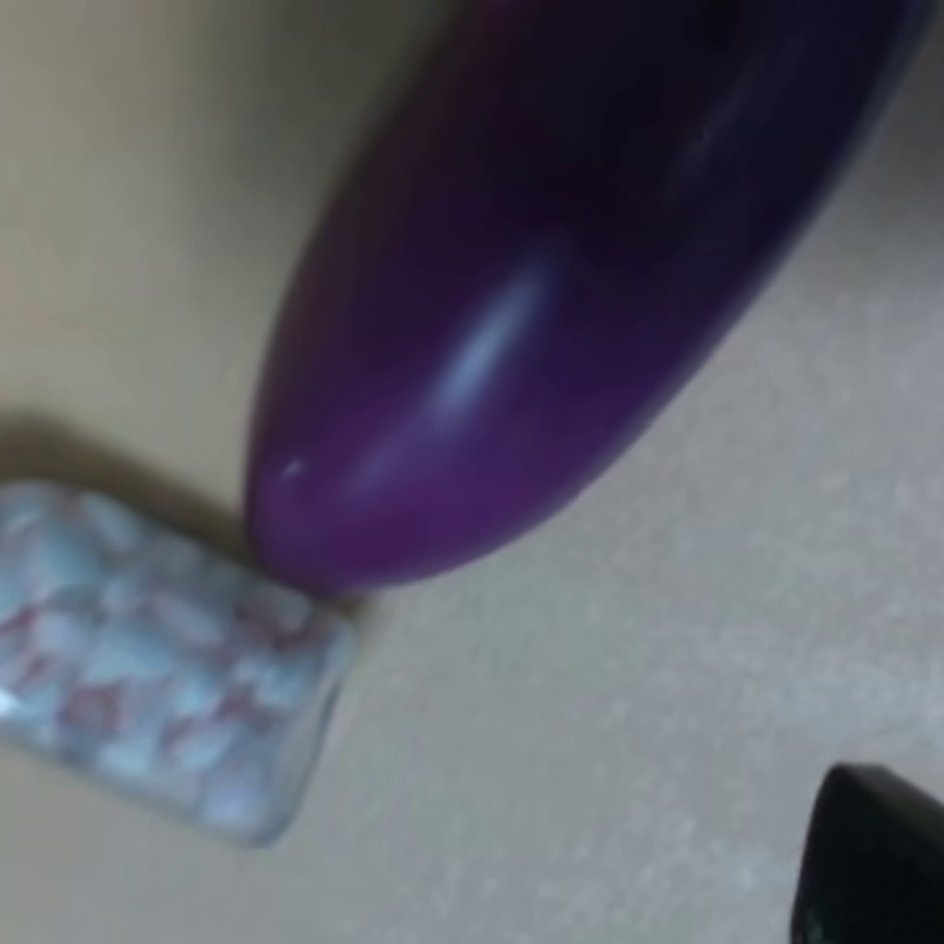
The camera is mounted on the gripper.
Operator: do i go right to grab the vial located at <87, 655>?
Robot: No.
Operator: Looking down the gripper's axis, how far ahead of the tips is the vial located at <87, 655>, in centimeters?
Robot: Approximately 7 centimeters.
